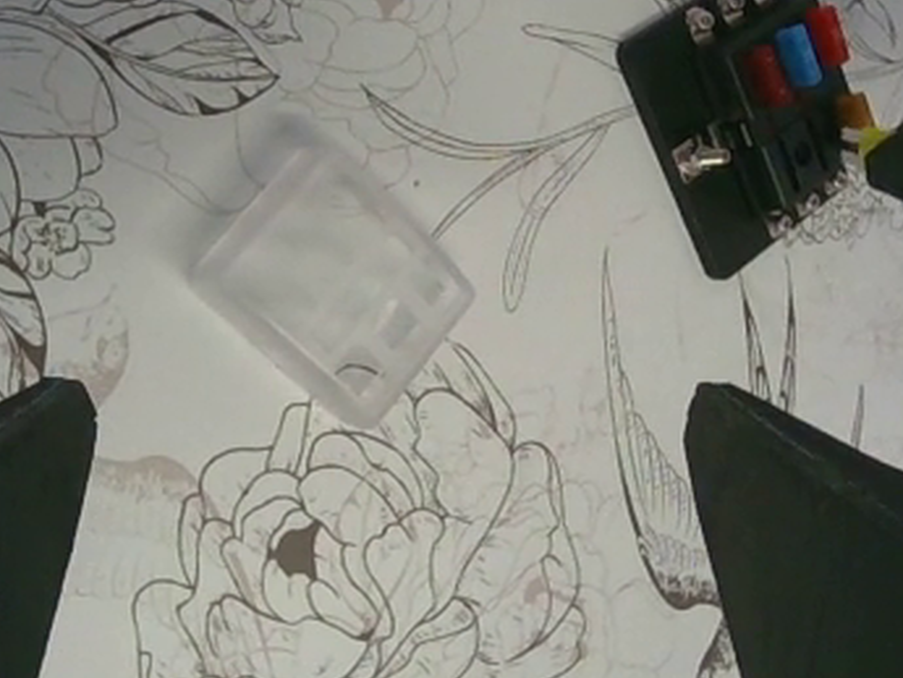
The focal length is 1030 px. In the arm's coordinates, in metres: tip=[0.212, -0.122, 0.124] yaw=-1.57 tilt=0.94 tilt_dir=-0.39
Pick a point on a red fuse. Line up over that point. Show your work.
Red fuse: at (768, 85)
Where the gripper would land: (155, 335)
Error right in the picture ≈ 0.180 m
Error up in the picture ≈ 0.071 m
Picture right, in the arm's axes = (cos(yaw), sin(yaw)) = (cos(-1.57), sin(-1.57)) = (0.001, -1.000)
Picture up, in the arm's axes = (-sin(yaw), cos(yaw)) = (1.000, 0.001)
Move = error right · picture right + error up · picture up = 0.180 · (0.001, -1.000) + 0.071 · (1.000, 0.001) = (0.071, -0.180) m
Goal = tip + move = (0.212, -0.122) + (0.071, -0.180) = (0.283, -0.302) m
Length of the move = √(0.071² + (-0.180)²) = 0.193 m
Lined up before the move (within 0.02 m)? 0.193 ≥ 0.02, so no
